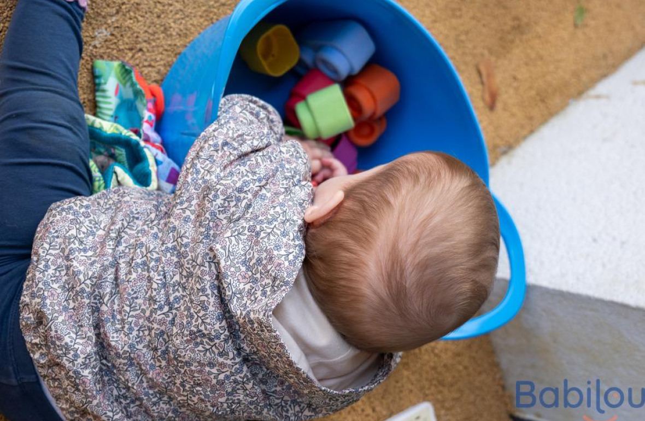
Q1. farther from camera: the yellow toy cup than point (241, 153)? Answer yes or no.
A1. yes

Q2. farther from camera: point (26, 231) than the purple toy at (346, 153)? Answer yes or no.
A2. no

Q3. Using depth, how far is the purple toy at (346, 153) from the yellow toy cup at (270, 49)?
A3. 127 mm

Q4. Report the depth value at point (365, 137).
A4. About 830 mm.

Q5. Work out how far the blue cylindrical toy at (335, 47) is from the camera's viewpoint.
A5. The depth is 758 mm.

